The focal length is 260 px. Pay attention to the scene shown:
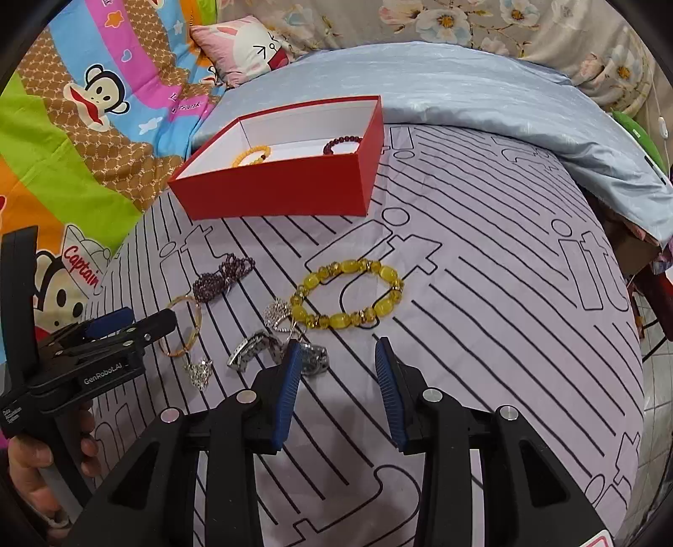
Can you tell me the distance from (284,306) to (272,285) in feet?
0.080

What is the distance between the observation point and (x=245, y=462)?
50 millimetres

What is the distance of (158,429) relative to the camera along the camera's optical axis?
0.180 feet

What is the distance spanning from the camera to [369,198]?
239mm

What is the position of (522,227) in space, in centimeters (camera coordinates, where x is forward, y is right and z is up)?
(19.5, 17.2, 5.2)

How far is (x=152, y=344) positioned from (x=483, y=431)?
262 mm

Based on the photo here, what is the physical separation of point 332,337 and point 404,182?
0.583ft

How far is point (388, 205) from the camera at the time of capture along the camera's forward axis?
23.7cm

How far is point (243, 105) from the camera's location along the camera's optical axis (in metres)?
0.468

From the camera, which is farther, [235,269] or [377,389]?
[235,269]

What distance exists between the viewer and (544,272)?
0.542 ft

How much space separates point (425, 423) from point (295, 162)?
0.656 ft

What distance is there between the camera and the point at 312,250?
22.1 centimetres

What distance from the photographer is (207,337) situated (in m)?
0.194

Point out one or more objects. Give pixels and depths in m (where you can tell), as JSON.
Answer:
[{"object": "pale blue quilt", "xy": [462, 88], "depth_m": 0.360}, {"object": "yellow bead bracelet", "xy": [336, 322]}, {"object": "silver watch", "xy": [256, 349], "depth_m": 0.178}, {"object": "orange bracelet", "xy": [252, 154]}]

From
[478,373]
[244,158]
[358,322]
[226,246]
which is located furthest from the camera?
[244,158]

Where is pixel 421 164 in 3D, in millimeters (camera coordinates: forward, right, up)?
(268, 97, 136)

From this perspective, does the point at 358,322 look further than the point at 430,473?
Yes
